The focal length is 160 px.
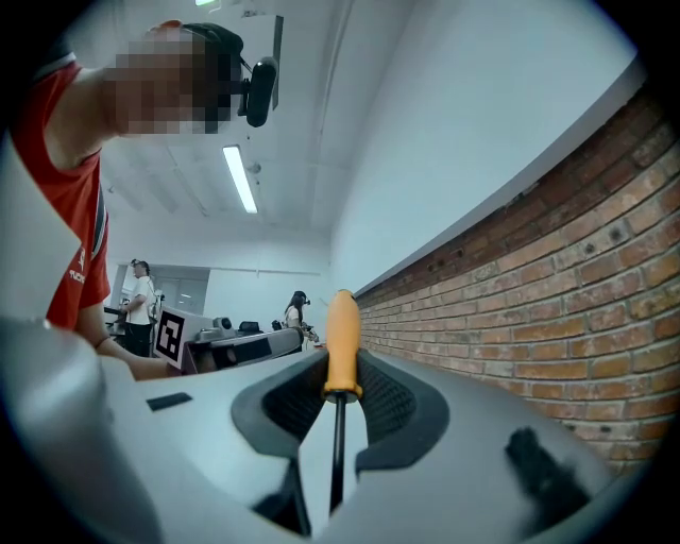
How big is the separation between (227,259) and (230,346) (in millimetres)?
3419

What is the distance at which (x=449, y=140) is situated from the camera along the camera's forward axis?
464 mm

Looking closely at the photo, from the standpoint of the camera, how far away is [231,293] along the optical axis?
2.628 metres

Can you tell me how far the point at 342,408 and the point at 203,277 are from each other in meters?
4.478

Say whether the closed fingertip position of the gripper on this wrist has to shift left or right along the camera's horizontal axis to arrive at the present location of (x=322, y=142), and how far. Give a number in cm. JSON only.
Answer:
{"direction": "left", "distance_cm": 24.4}

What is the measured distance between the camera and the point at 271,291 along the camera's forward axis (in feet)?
9.357

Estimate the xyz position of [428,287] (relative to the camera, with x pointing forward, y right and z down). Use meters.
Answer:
(0.795, 0.460, 0.085)

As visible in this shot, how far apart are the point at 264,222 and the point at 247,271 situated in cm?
114.5

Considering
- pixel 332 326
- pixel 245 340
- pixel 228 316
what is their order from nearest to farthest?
pixel 332 326 < pixel 245 340 < pixel 228 316

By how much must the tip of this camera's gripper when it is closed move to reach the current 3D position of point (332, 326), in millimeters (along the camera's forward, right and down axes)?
(11, -1, -11)

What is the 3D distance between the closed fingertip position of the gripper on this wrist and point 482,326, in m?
0.661

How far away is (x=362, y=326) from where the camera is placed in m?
1.723

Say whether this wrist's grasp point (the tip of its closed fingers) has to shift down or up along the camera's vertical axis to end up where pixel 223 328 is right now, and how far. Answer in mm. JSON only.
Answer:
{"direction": "down", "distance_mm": 29}

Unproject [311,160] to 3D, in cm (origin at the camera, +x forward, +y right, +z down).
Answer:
(202.5, -44.1, -159.4)

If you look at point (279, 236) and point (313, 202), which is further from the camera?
point (279, 236)

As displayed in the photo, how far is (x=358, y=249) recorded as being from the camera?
1558 mm

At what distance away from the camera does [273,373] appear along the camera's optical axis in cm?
6.1

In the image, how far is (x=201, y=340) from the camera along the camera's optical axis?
0.451ft

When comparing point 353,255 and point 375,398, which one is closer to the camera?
point 375,398

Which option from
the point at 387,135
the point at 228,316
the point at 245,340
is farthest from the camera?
the point at 228,316

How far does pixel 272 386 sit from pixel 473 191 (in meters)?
0.653

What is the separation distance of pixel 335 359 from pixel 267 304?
304.1 centimetres

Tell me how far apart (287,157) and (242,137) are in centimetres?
69.6

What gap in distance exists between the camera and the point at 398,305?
41.77 inches

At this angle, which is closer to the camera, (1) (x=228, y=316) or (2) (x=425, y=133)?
(2) (x=425, y=133)

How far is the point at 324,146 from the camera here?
173.5 cm

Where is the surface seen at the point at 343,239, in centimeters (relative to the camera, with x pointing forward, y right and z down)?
(219.9, 1.7, -44.4)
